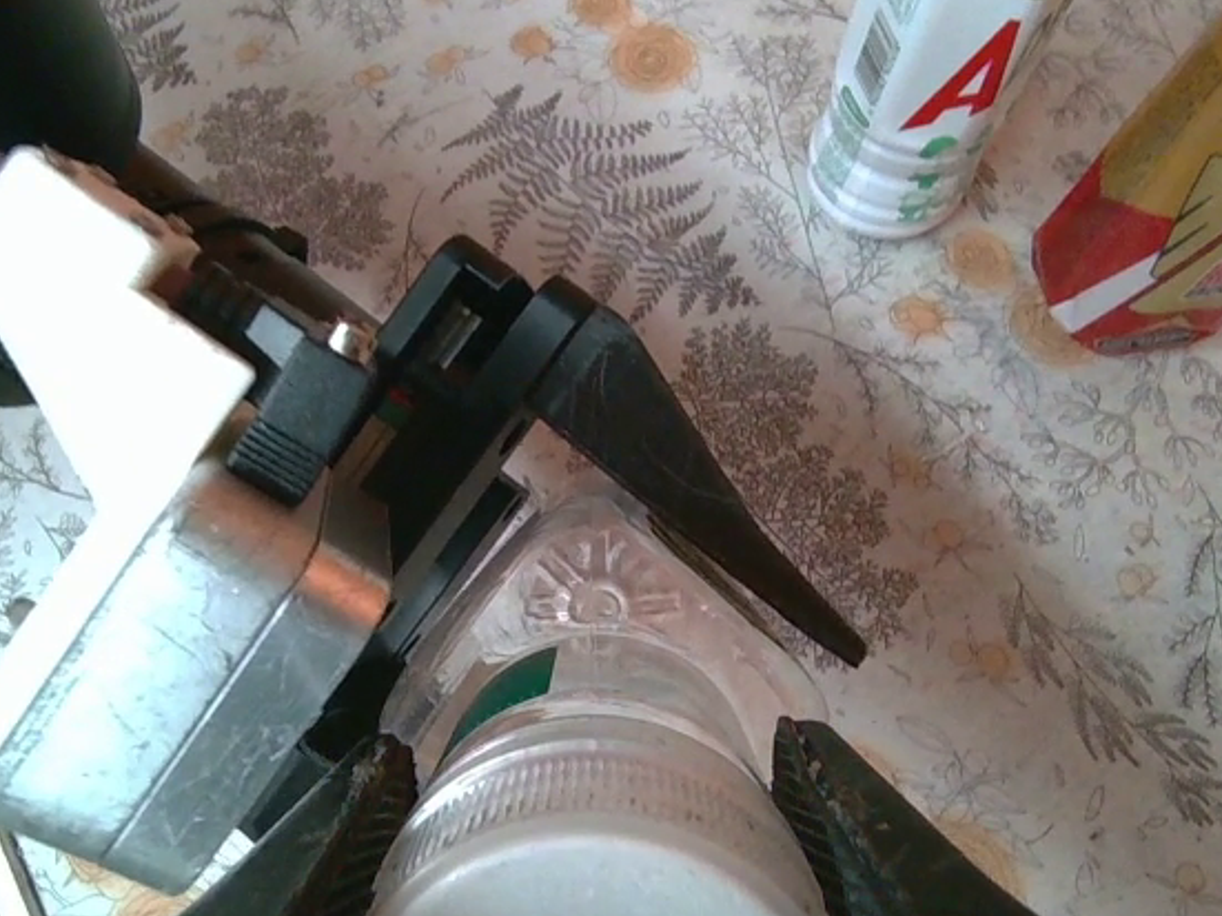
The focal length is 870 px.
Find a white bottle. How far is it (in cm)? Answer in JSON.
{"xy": [934, 76], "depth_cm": 27.7}
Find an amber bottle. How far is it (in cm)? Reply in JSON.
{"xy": [1167, 209], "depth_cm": 27.1}
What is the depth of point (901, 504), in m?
0.326
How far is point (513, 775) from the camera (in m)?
0.074
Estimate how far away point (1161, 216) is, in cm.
27.5
